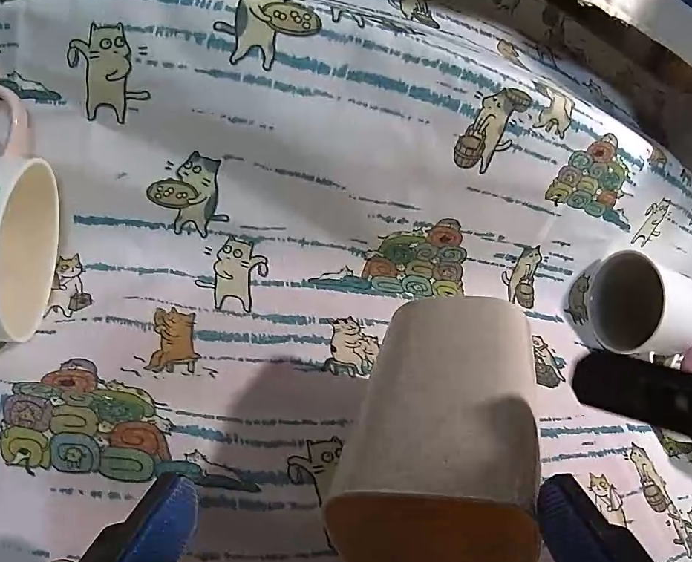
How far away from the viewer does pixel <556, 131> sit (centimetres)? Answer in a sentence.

In this image, the depth of pixel <556, 131> is roughly 24.7 centimeters.

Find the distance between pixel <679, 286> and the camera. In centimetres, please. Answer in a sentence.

The distance between the camera and pixel <679, 286> comes out to 29.8 centimeters.

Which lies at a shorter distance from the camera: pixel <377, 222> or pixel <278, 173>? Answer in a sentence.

In the comparison between pixel <377, 222> and pixel <278, 173>, the closer to the camera is pixel <278, 173>.

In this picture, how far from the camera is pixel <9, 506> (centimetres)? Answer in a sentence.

The distance between the camera and pixel <9, 506> comes out to 12.2 centimeters.

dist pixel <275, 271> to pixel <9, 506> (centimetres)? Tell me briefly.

Straight-line distance, pixel <275, 271> to pixel <9, 506>: 19.1 centimeters.

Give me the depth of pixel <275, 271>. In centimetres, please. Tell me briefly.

The distance from the camera to pixel <275, 271> is 26.8 centimeters.

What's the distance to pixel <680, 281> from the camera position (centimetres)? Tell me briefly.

By my estimate, pixel <680, 281> is 30.3 centimeters from the camera.

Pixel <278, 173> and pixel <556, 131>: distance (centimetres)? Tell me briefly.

Going straight from pixel <278, 173> to pixel <556, 131> covers 16.5 centimeters.

